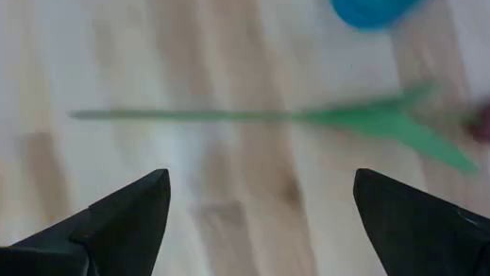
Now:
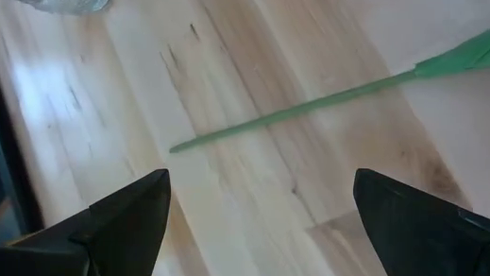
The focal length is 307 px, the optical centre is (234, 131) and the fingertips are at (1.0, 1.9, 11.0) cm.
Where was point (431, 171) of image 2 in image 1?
[289, 185]
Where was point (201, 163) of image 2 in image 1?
[103, 135]
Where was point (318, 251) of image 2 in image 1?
[195, 229]
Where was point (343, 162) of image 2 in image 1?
[231, 164]
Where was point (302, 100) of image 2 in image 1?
[214, 108]
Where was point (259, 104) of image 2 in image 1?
[178, 100]
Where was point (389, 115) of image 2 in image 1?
[274, 140]
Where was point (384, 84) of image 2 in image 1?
[281, 117]
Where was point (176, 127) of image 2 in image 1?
[86, 94]
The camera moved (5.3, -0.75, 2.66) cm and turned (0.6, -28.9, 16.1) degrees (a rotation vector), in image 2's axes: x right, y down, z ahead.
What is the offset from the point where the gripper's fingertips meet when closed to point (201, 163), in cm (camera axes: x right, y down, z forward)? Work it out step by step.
Same point in image 1: (103, 135)
Lens distortion: small
Without the rotation = (103, 135) rotated by (-0.6, 28.9, -16.1) degrees = (269, 150)
Disparity in x = 269 - 201 = 68 px
Pixels from centre = 269 - 234 = 35 px
Depth = (focal length * move right - pixels from centre * move ahead) / disparity = (307 * 5.3 - 35 * 2.66) / 68 = (1627.1 - 93.1) / 68 = 1534 / 68 = 22.6 cm
Right of the camera = (x - centre x) * depth / focal length = (201 - 234) * 22.6 / 307 = -2.4 cm
Down from the camera = (y - centre y) * depth / focal length = (163 - 131) * 22.6 / 307 = 2.4 cm
From the fingertips = (right, down, depth) - fingertips = (-2.4, 2.4, 22.6) - (1.0, 1.9, 11.0) = (-3.4, 0.5, 11.6) cm
Between the fingers? no
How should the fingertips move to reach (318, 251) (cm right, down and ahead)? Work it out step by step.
Same point in image 1: (195, 229)
Lens distortion: small
Without the rotation = (195, 229) rotated by (-0.6, 28.9, -16.1) degrees = (388, 226)
Disparity in x = 388 - 318 = 70 px
Pixels from centre = 388 - 234 = 154 px
Depth = (focal length * move right - pixels from centre * move ahead) / disparity = (307 * 5.3 - 154 * 2.66) / 70 = (1627.1 - 409.64) / 70 = 1217.46 / 70 = 17.4 cm
Right of the camera = (x - centre x) * depth / focal length = (318 - 234) * 17.4 / 307 = 4.8 cm
Down from the camera = (y - centre y) * depth / focal length = (251 - 131) * 17.4 / 307 = 6.8 cm
From the fingertips = (right, down, depth) - fingertips = (4.8, 6.8, 17.4) - (1.0, 1.9, 11.0) = (3.8, 4.9, 6.4) cm
Between the fingers? no
